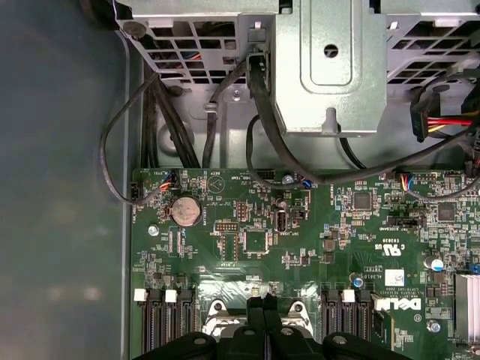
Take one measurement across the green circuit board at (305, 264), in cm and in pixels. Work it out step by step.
Real span ≈ 23.4 cm
Endpoints: (131, 263), (467, 265)
Span in the image = √((467 - 131)² + (265 - 263)²) = 336 px
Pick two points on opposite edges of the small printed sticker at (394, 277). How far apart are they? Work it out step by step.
Real span ≈ 1.3 cm
Endpoints: (385, 277), (403, 277)
Span in the image = 403 - 385 = 18 px
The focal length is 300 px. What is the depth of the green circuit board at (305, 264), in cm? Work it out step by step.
Depth = focal length × real span / span in the image = 300 × 23.4 / 336 = 20.9 cm
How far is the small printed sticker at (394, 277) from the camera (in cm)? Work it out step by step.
Depth = focal length × real span / span in the image = 300 × 1.3 / 18 = 21.7 cm
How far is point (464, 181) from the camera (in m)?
0.204
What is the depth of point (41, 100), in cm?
12.4
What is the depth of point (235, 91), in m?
0.221
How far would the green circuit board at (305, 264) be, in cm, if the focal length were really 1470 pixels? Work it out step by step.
Depth = focal length × real span / span in the image = 1470 × 23.4 / 336 = 102.4 cm
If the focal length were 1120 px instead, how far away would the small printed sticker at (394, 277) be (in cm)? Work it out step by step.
Depth = focal length × real span / span in the image = 1120 × 1.3 / 18 = 80.9 cm
